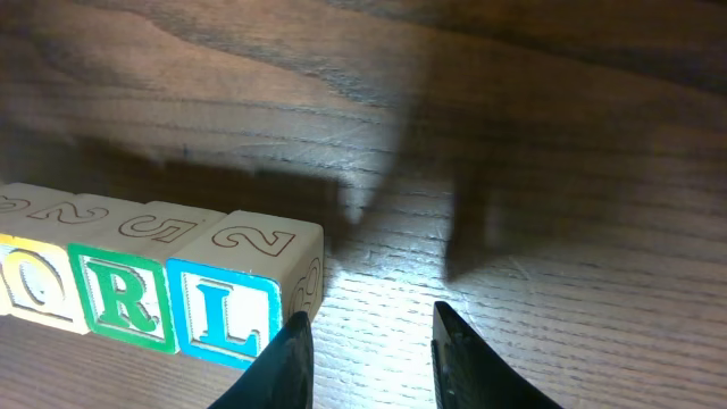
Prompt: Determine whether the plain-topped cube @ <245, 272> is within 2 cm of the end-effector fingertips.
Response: no

